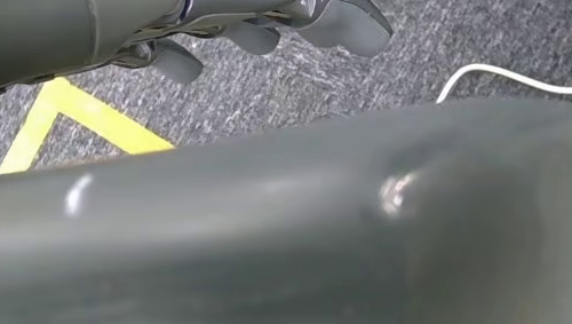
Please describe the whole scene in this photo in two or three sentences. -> A smooth, shiny dark grey surface fills the lower part of the view, close to the camera and slightly blurred. Behind it is a mottled grey carpet with an angled yellow marking on the left and a white cable on the right. Part of a dark grey robotic hand reaches in along the top edge.
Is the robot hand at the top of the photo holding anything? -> No, the visible part of the hand doesn't appear to be holding anything.
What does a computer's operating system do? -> It manages the computer's hardware and lets other programs run on it.
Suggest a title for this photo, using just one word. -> Robotics
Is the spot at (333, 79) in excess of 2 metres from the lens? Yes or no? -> No
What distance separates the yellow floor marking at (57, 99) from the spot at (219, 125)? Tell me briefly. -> 0.346 metres
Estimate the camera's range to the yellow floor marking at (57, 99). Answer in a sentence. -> The depth is 1.012 metres.
